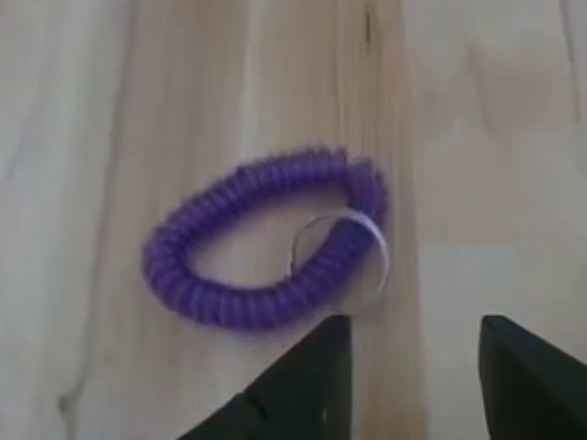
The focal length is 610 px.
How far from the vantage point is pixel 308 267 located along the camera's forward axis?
143 millimetres

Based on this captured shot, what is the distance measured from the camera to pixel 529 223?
14.5 cm

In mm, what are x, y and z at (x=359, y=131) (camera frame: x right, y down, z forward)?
(18, -23, 161)

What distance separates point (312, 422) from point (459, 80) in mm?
121

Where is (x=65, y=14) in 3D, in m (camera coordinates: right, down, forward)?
(-0.065, -0.060, 0.187)

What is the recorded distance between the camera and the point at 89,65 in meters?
0.179

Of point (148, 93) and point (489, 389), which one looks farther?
point (148, 93)

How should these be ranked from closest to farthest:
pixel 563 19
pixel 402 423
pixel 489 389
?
pixel 489 389 < pixel 402 423 < pixel 563 19

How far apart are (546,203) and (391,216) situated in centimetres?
3.9

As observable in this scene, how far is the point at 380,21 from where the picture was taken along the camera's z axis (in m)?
0.174

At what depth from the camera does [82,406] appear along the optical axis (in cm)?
14.2

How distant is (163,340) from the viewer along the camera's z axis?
14.6cm

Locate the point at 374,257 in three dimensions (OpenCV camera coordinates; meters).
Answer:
(0.020, 0.009, 0.147)

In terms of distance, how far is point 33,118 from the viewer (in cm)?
17.5

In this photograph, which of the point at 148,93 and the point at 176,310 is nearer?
the point at 176,310

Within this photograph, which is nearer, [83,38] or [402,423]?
[402,423]

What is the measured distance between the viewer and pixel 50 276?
0.156 metres

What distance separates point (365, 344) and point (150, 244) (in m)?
0.057

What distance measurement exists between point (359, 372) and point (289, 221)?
4.1 centimetres

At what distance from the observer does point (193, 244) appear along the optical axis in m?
0.152

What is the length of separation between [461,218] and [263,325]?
0.055m

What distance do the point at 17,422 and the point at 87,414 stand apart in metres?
0.016

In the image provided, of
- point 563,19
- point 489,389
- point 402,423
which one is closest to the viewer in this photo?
point 489,389
